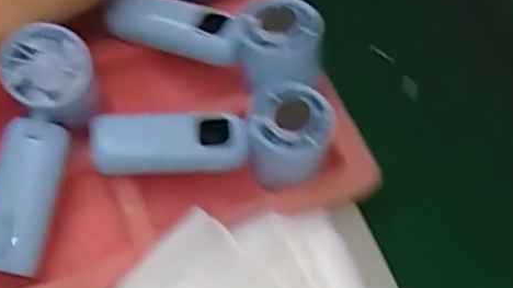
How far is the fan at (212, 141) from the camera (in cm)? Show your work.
Edge pixels: (94, 166), (334, 124)
Real size: about 16.0 cm
Apparent size = sqrt((334 - 94)^2 + (166 - 124)^2) = 244 px
Focal length: about 620 px
Depth = focal length * real size / apparent size = 620 * 16.0 / 244 = 40.7 cm
